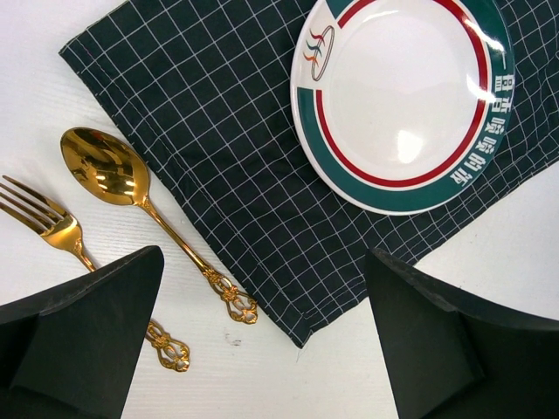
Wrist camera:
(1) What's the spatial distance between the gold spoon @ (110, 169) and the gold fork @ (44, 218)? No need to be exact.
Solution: About 7 centimeters.
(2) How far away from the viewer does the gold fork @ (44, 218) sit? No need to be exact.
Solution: About 24 centimeters.
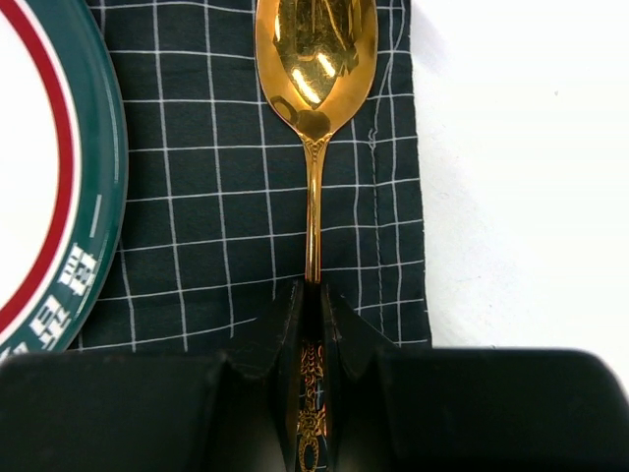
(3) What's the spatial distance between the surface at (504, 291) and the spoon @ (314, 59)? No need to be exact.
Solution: About 12 centimeters.
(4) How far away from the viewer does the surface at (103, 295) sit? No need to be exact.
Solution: About 13 centimeters.
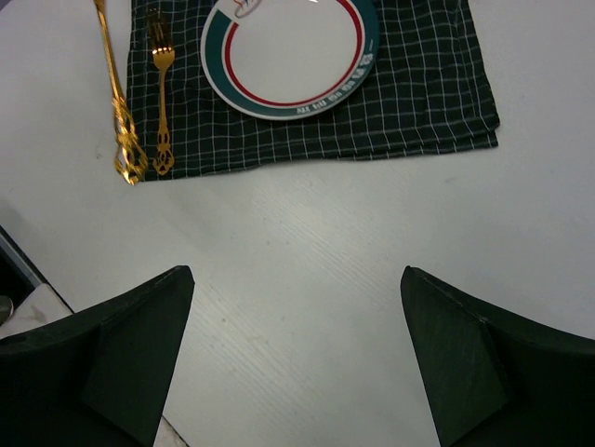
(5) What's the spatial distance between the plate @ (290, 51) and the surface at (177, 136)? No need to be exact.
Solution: About 16 centimeters.
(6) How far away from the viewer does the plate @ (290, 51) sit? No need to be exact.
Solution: About 41 centimeters.
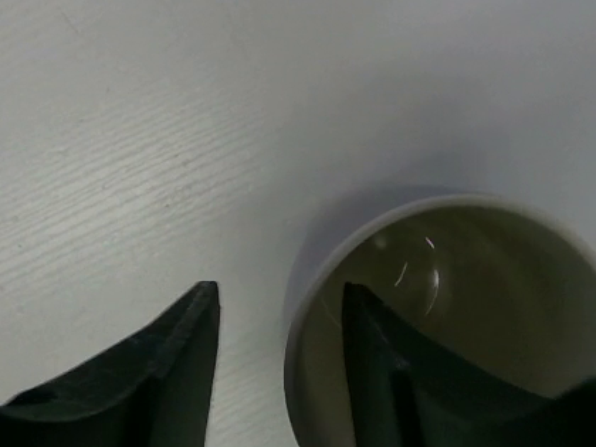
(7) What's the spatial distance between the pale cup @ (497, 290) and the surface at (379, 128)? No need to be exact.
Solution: About 8 centimeters.
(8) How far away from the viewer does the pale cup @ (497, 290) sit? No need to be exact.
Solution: About 19 centimeters.
